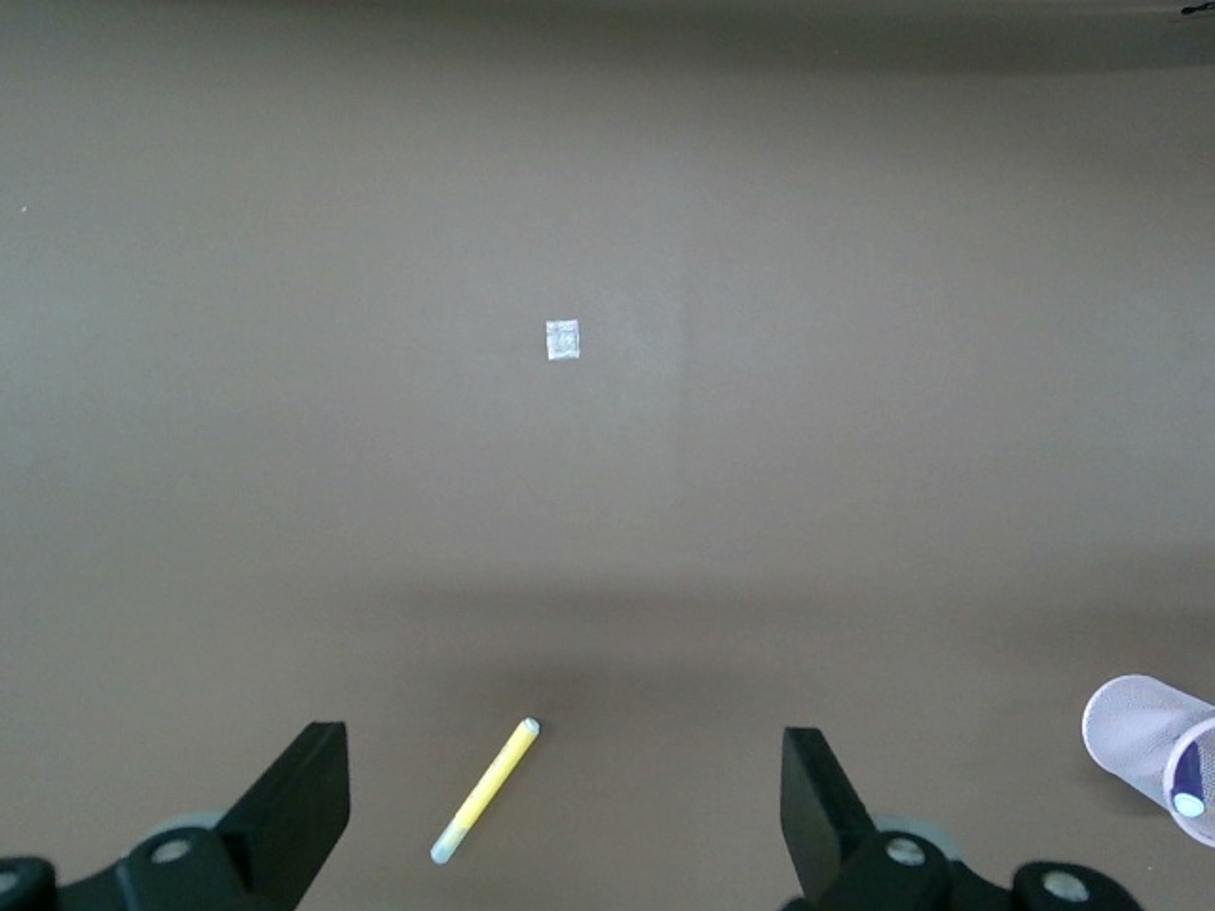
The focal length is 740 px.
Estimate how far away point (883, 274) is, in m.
0.56
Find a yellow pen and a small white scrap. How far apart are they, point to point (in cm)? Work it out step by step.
Yellow pen: pixel (485, 788), depth ~ 56.6 cm
Small white scrap: pixel (560, 338), depth ~ 56.0 cm
Gap in the image plane ~ 35.1 cm
Depth gap = 56.6 - 56.0 = 0.6 cm
Distance = sqrt(gap in the image plane**2 + depth gap**2) = sqrt(35.1**2 + 0.6**2) = 35.1 cm
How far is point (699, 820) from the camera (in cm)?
57.6
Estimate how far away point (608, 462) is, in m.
0.56
